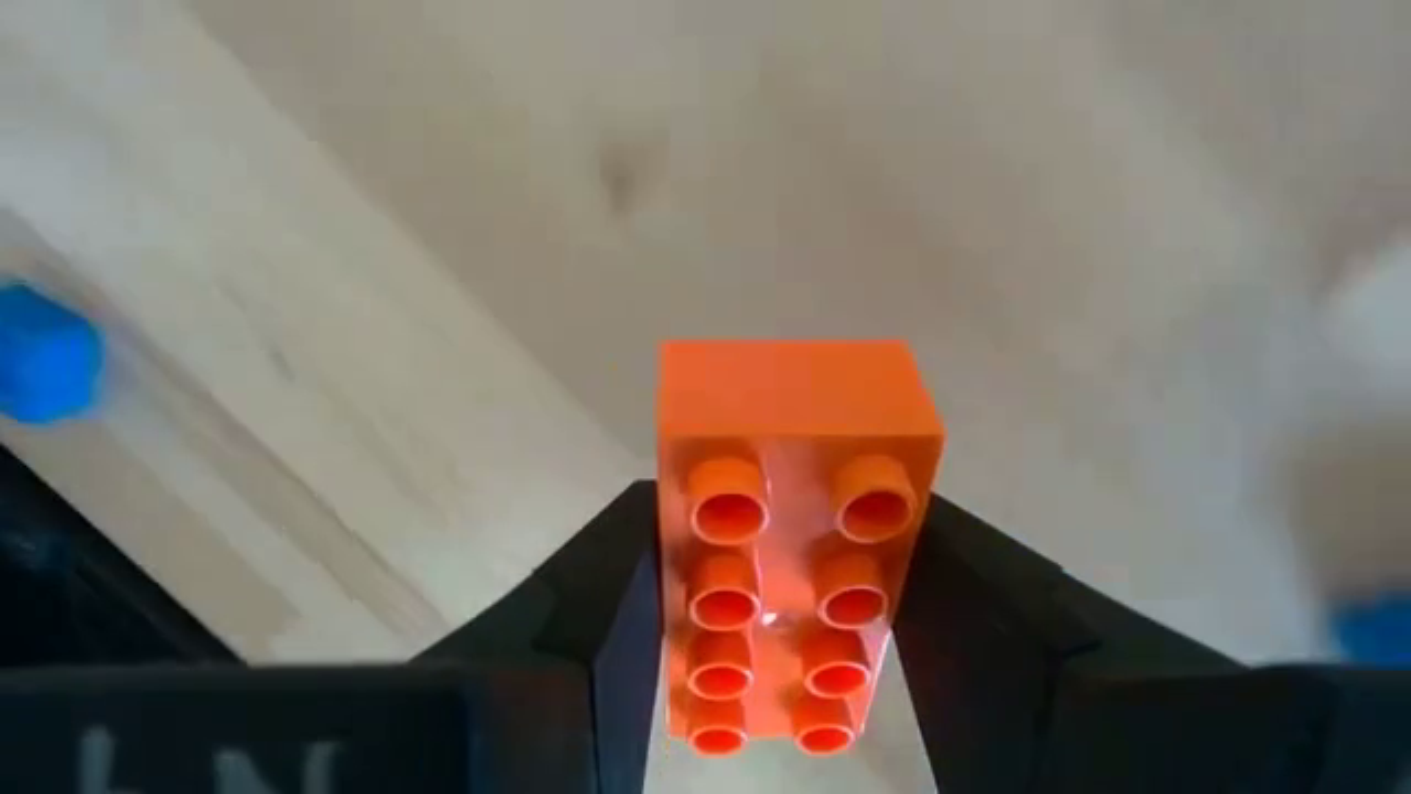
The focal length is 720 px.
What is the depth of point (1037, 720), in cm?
6.2
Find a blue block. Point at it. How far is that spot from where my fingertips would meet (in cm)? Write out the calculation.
Where the fingertips would meet: pixel (777, 519), depth ≈ 10.9 cm
Blue block: pixel (51, 340), depth ≈ 21.8 cm
Forward = object depth - fingertip depth = 21.8 - 10.9 = 10.9 cm
Right of the fingertips ≈ -21.1 cm
Down from the fingertips ≈ -3.6 cm
Total distance = √(forward² + right² + down²) = √(10.9² + (-21.1)² + (-3.6)²) = 24.0 cm
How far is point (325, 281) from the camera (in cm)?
20.3
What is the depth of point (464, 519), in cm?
22.1
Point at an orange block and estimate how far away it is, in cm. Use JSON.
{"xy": [801, 437], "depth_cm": 7.7}
